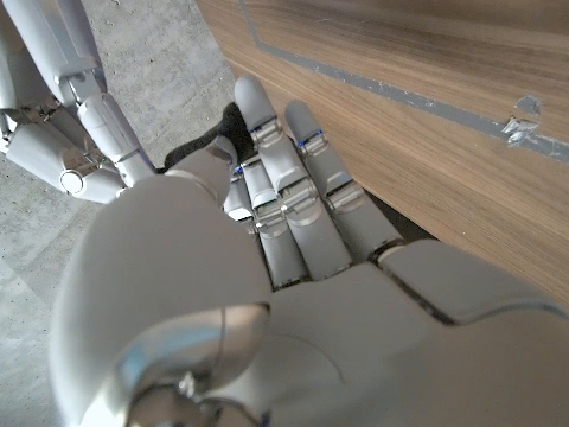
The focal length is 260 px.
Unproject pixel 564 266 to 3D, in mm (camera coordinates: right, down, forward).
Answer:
(297, 52, 310)

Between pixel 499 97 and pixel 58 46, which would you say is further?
pixel 499 97

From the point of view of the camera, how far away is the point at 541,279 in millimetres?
353

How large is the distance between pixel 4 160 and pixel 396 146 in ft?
2.49

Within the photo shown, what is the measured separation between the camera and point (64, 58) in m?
0.11

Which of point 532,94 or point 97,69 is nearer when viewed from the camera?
point 97,69

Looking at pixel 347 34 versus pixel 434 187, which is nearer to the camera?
pixel 347 34

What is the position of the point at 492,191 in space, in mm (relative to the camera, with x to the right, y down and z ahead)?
(227, -22, 314)

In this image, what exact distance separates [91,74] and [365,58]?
28.9cm

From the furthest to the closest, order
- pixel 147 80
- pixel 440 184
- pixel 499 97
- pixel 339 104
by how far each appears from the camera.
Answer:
pixel 147 80
pixel 339 104
pixel 440 184
pixel 499 97

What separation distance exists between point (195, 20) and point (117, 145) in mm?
622

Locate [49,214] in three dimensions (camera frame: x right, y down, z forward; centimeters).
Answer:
(-58.9, 0.1, 60.8)

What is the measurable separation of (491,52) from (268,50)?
0.36 meters

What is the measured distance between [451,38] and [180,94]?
24.14 inches

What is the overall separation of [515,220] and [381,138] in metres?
0.18

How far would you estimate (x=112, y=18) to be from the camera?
511 millimetres

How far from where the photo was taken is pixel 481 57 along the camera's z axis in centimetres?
22.6

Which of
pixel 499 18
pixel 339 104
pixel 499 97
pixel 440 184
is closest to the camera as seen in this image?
pixel 499 18

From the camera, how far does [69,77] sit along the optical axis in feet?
0.38

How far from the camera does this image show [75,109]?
0.12 meters

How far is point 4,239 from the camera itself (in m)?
0.57

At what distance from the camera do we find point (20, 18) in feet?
0.34

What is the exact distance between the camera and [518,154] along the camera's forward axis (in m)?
0.26
